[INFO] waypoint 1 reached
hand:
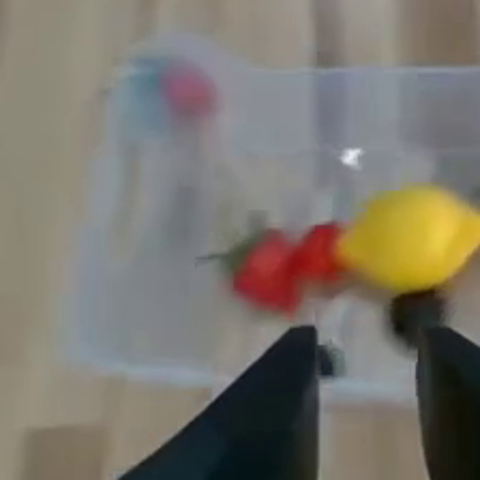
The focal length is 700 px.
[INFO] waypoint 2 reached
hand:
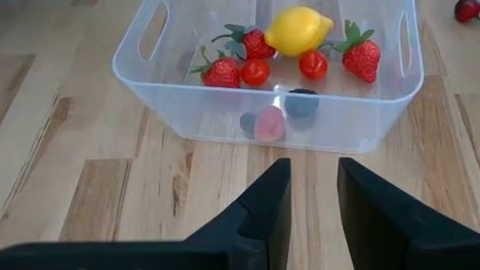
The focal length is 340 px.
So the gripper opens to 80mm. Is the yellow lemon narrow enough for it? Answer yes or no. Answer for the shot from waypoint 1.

yes

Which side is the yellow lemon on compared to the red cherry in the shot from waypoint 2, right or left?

left

